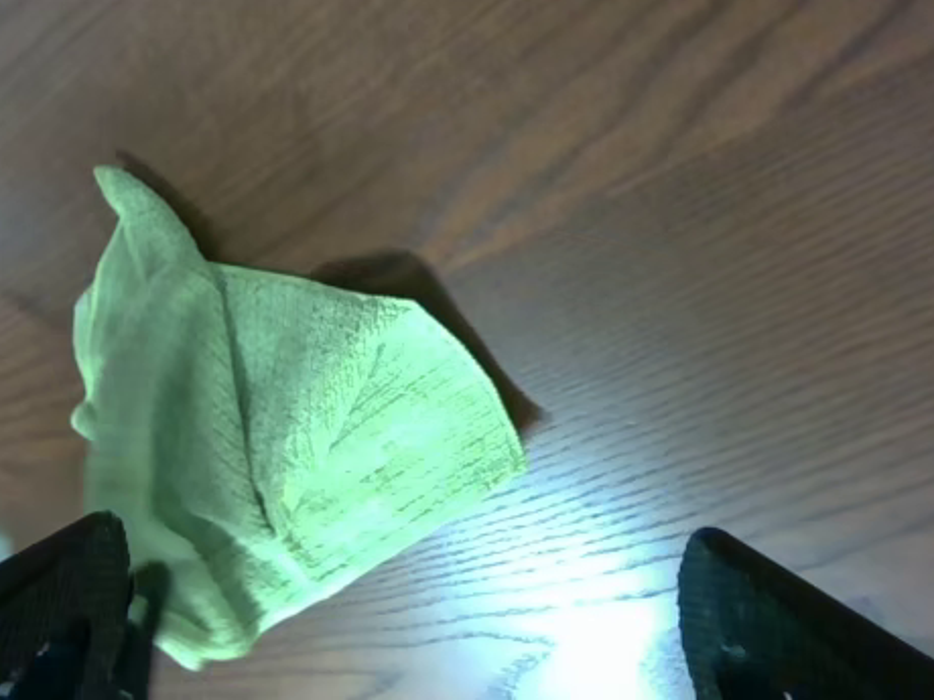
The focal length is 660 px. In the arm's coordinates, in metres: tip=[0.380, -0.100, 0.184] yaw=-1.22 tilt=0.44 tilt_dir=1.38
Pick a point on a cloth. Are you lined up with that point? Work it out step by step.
Cloth: at (293, 423)
Spot straight below the gripper: (581, 328)
Offset right in the image: about -0.127 m
Offset up in the image: about -0.053 m
Image right, in the arm's axes = (cos(yaw), sin(yaw)) = (cos(-1.22), sin(-1.22)) = (0.344, -0.939)
Image up, in the arm's axes = (-sin(yaw), cos(yaw)) = (0.939, 0.344)
Move = offset right * image right + offset up * image up = -0.127 * (0.344, -0.939) + (-0.053) * (0.939, 0.344) = (-0.093, 0.101) m
Goal = tip + move = (0.380, -0.100) + (-0.093, 0.101) = (0.287, 0.001) m
Length of the move = sqrt((-0.093)^2 + 0.101^2) = 0.137 m
Lined up (within 0.02 m)? 0.137 >= 0.02, so no
